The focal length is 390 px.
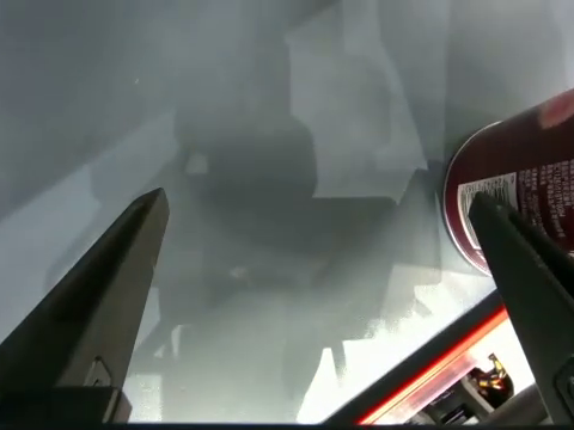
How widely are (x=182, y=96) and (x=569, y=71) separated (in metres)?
0.167

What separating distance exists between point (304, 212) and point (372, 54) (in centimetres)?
7.4

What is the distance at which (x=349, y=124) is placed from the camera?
0.543 feet

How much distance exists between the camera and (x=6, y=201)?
0.162 m

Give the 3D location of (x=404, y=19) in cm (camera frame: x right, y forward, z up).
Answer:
(5.1, 16.9, 8.4)

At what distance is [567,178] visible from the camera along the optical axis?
0.327ft

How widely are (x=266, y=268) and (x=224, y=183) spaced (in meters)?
0.039

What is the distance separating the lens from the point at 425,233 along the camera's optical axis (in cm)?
16.2

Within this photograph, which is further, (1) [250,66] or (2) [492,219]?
(1) [250,66]

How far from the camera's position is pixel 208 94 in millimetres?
166

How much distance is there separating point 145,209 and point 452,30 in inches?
5.82

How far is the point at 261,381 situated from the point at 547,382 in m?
0.103

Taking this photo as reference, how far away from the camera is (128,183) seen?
0.163m

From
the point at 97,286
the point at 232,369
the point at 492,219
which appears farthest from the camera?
the point at 232,369

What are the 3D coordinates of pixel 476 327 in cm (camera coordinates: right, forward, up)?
(7.9, 16.0, -4.7)

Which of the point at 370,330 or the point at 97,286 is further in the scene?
the point at 370,330

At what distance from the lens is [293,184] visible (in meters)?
0.164

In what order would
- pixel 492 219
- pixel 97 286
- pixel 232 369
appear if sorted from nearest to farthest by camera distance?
pixel 97 286 → pixel 492 219 → pixel 232 369

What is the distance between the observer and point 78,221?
0.161 m

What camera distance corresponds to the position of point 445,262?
162mm

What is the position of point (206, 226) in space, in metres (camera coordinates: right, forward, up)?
(-0.033, 0.162, -0.005)

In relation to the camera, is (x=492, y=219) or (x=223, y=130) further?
(x=223, y=130)

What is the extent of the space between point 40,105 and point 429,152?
16.4 centimetres
